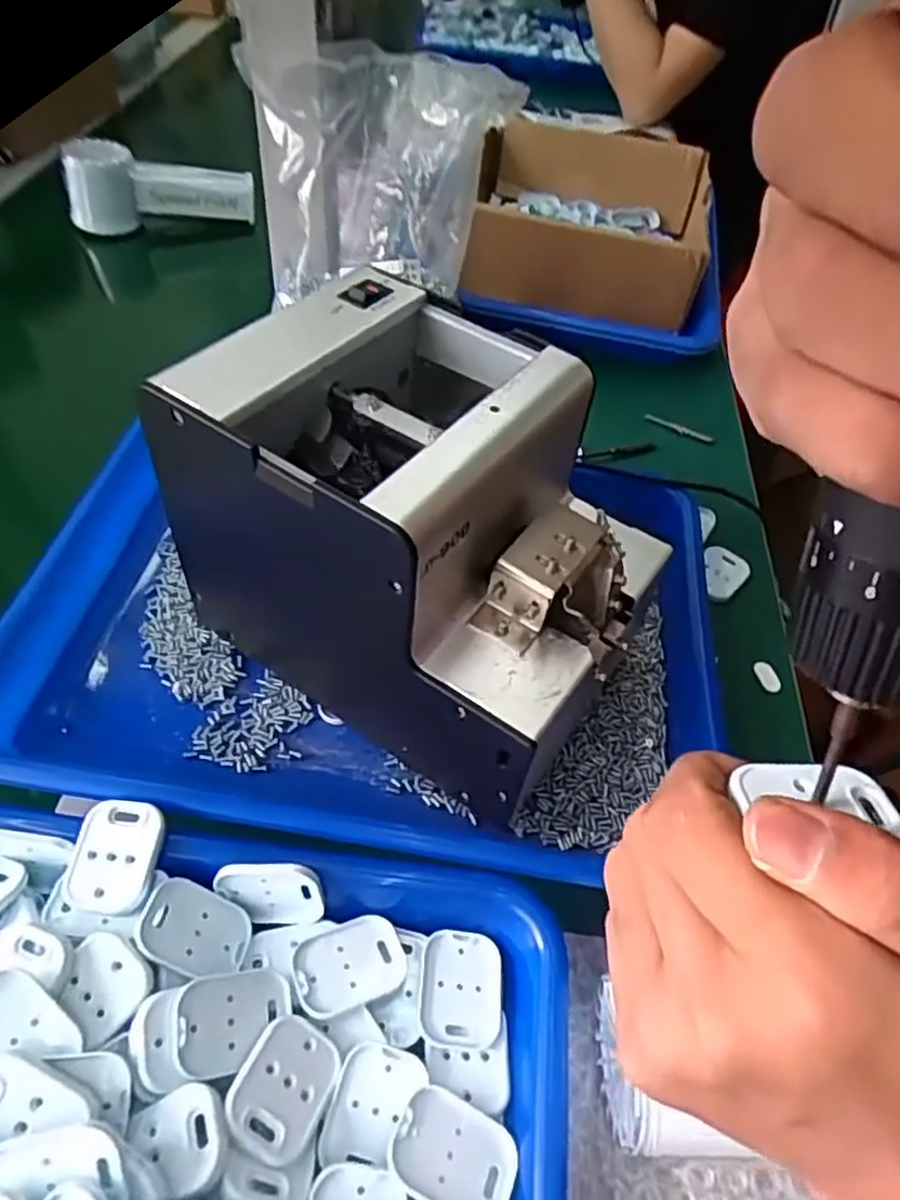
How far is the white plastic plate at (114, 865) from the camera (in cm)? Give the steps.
Endpoints: (131, 801), (97, 914)
True size ≈ 4.3 cm
Size in the image = √((131 − 97)² + (914 − 801)²) = 118 px
Focal length ≈ 730 px
Depth = focal length × true size ÷ size in the image = 730 × 4.3 ÷ 118 = 26.6 cm
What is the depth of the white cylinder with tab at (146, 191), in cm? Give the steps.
Endpoints: (64, 184), (254, 184)
True size ≈ 15.7 cm
Size in the image = 254 − 64 = 190 px
Depth = focal length × true size ÷ size in the image = 730 × 15.7 ÷ 190 = 60.3 cm
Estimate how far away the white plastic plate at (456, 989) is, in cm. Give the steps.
Endpoints: (461, 932), (461, 1047)
True size ≈ 4.2 cm
Size in the image = 1047 − 932 = 115 px
Depth = focal length × true size ÷ size in the image = 730 × 4.2 ÷ 115 = 26.7 cm
